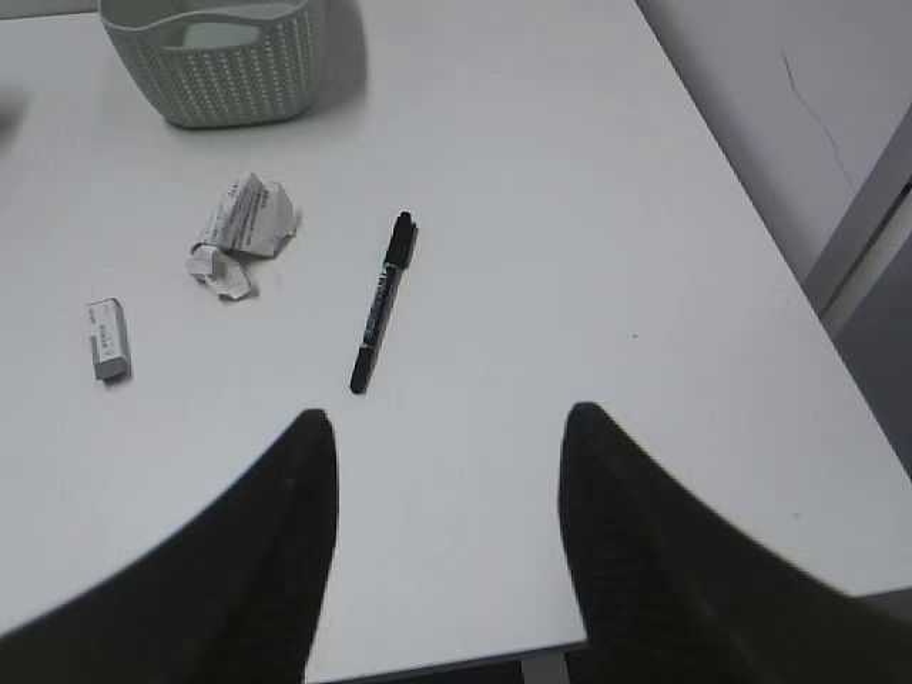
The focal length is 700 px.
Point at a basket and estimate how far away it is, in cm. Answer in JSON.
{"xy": [214, 63], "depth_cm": 47.1}
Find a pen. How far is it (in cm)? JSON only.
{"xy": [396, 260], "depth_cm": 43.2}
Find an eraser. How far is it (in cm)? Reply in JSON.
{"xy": [106, 317], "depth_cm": 40.5}
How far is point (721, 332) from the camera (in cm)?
40.7
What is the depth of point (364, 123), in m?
0.53
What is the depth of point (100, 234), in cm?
46.0
